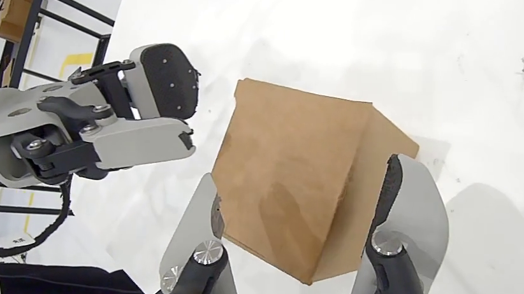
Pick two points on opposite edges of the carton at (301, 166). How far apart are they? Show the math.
True span ≈ 7.9 cm
Endpoints: (255, 255), (338, 98)
Span in pixels = √((338 - 255)² + (255 - 98)²) = 178 px
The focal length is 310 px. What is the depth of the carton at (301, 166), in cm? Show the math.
Depth = focal length × true span / span in pixels = 310 × 7.9 / 178 = 13.8 cm
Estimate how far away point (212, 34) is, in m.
0.328
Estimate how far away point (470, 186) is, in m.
0.165
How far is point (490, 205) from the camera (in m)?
0.158
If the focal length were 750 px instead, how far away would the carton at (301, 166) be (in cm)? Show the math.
Depth = focal length × true span / span in pixels = 750 × 7.9 / 178 = 33.3 cm
